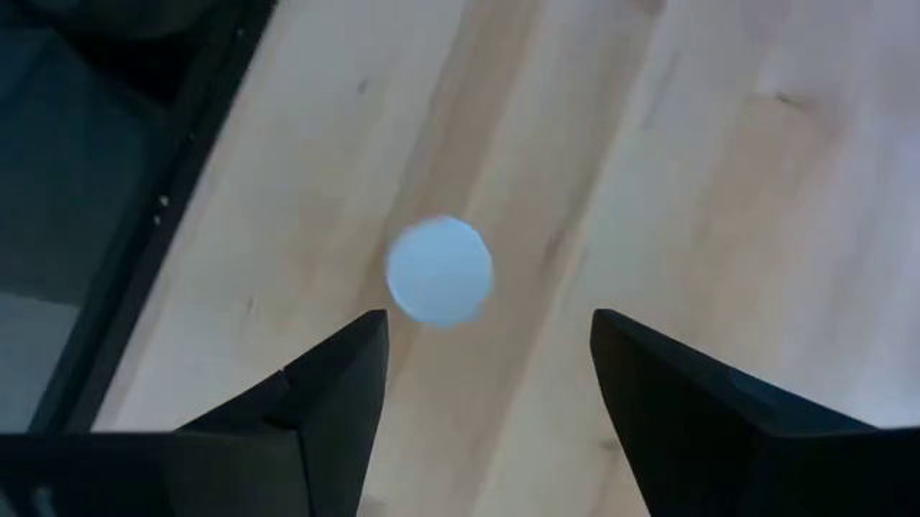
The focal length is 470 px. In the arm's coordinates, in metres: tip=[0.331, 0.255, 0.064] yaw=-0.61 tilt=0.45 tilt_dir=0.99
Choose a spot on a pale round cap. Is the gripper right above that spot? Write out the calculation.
Pale round cap: at (440, 270)
Where the gripper would land: (488, 323)
Error right in the image ~ -0.015 m
Error up in the image ~ 0.016 m
Image right, in the arm's axes = (cos(yaw), sin(yaw)) = (cos(-0.61), sin(-0.61)) = (0.820, -0.573)
Image up, in the arm's axes = (-sin(yaw), cos(yaw)) = (0.573, 0.820)
Move = error right * image right + error up * image up = -0.015 * (0.820, -0.573) + 0.016 * (0.573, 0.820) = (-0.003, 0.022) m
Target = tip + move = (0.331, 0.255) + (-0.003, 0.022) = (0.328, 0.277) m
Distance to move = sqrt((-0.003)**2 + 0.022**2) = 0.022 m
Lined up (within 0.02 m)? 0.022 >= 0.02, so no
